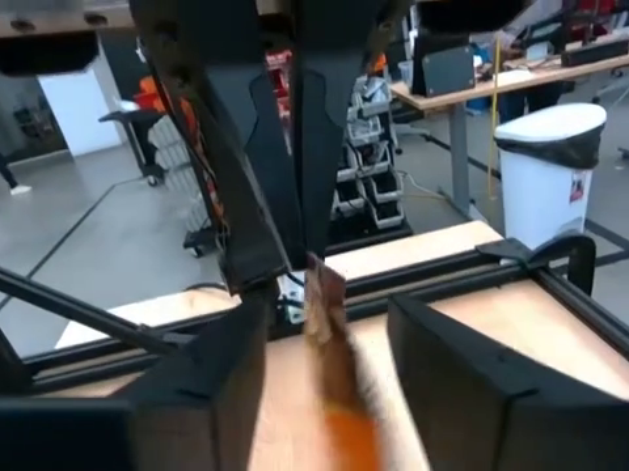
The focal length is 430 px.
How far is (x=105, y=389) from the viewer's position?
543 mm

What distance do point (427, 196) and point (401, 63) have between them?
0.939m

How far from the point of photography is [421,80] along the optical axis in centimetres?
203.9

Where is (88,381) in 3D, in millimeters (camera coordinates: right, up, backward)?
(-313, -202, -559)

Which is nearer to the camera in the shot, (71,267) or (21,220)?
(71,267)

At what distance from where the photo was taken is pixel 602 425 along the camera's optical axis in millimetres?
45

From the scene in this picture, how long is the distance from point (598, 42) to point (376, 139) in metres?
1.127

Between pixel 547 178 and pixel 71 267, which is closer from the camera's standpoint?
pixel 547 178

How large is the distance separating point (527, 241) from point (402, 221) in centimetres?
59.0

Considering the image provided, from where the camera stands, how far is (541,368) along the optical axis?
0.069 metres

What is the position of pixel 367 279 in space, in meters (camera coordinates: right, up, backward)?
(0.076, -0.065, -0.628)

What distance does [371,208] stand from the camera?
224.0 cm

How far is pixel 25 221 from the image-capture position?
3.959 m

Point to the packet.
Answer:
[325,326]

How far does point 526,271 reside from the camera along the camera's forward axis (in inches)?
22.94

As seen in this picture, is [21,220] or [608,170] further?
[21,220]

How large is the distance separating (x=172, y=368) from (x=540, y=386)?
5.5 centimetres

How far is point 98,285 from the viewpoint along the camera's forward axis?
2.557m
